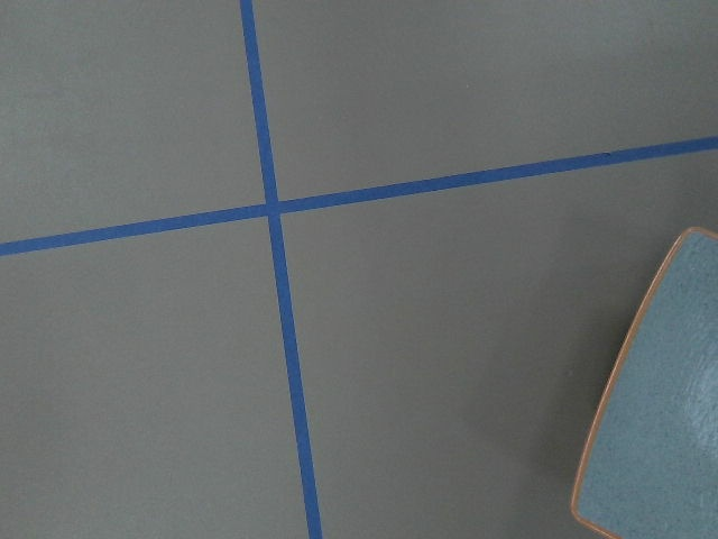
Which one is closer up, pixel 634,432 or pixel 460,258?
pixel 634,432

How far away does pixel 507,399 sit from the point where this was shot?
396 mm

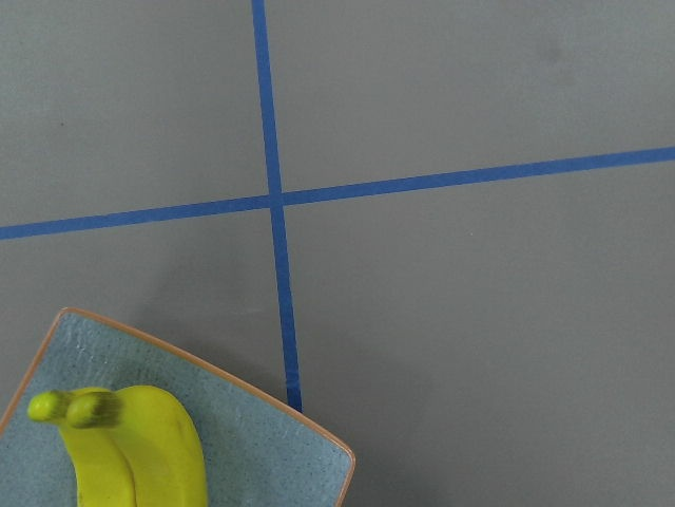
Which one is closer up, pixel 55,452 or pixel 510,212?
pixel 55,452

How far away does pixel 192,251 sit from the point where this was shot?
373 mm

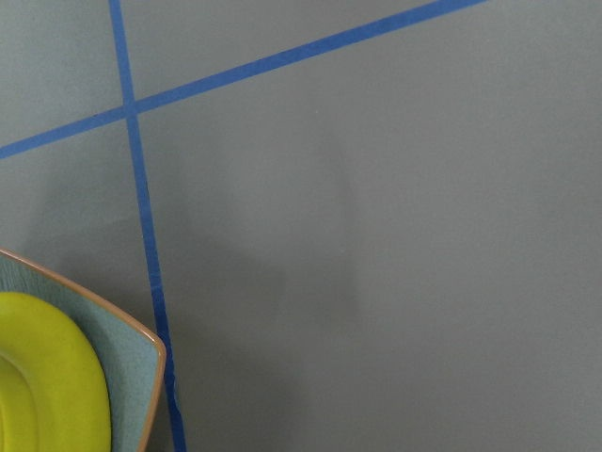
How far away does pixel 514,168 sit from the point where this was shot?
262 mm

